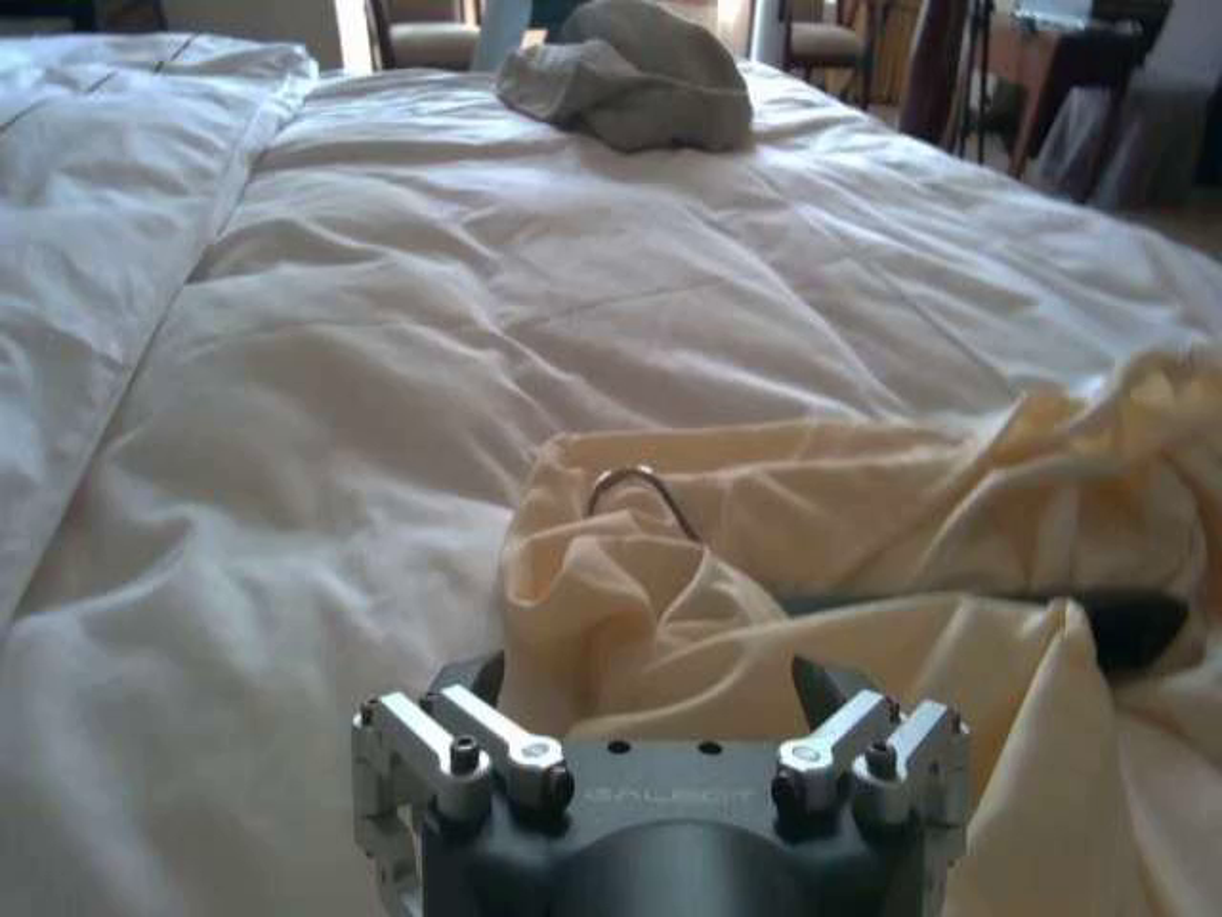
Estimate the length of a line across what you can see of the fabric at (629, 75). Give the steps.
True span: about 45.1 cm
Opposite edges: (499, 75), (739, 75)
Span in pixels = 739 - 499 = 240 px
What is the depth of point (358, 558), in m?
0.34
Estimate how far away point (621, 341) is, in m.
0.52
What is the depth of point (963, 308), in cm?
57.0
